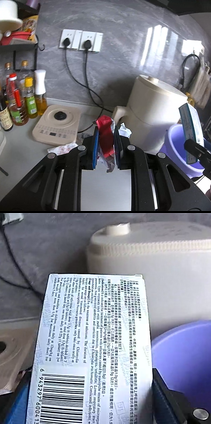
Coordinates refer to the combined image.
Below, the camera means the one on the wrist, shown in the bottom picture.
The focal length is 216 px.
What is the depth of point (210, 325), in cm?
21.8
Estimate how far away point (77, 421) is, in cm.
9.4
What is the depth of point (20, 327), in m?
0.561
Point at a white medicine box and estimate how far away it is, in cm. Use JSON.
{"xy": [93, 357], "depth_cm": 11.1}
